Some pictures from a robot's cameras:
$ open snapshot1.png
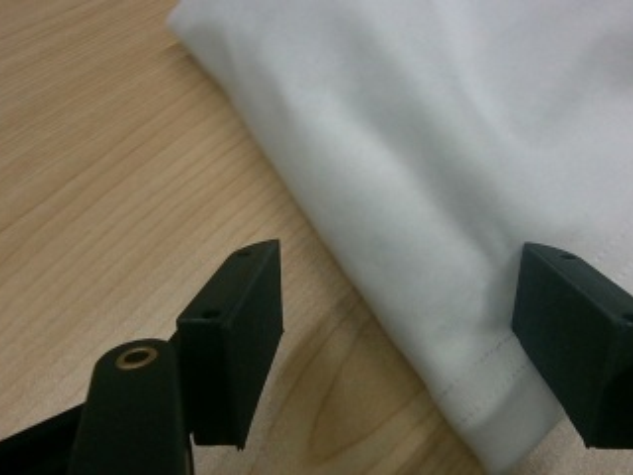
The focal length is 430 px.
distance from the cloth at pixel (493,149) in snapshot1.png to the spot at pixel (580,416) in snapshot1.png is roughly 2.3 inches
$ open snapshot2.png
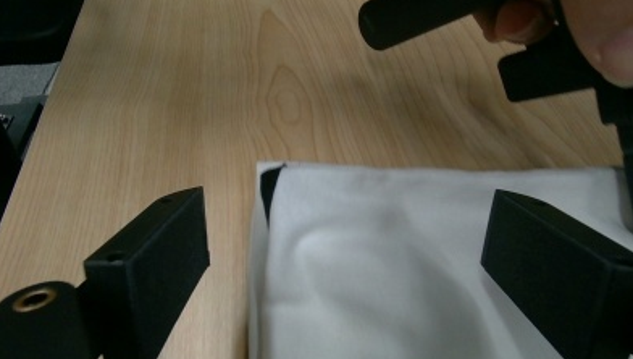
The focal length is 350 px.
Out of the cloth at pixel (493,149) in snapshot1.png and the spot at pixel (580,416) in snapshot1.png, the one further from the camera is the cloth at pixel (493,149) in snapshot1.png.
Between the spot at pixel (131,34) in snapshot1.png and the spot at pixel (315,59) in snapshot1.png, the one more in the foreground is the spot at pixel (315,59) in snapshot1.png.
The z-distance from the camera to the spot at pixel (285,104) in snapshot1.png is 4.8 inches.
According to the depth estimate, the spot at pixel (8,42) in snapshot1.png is 7.9 inches from the camera.
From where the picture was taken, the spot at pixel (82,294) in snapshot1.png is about 5.0 inches away.
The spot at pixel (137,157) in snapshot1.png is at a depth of 6.1 inches.
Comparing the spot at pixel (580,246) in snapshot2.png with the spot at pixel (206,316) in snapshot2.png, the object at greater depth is the spot at pixel (206,316) in snapshot2.png.
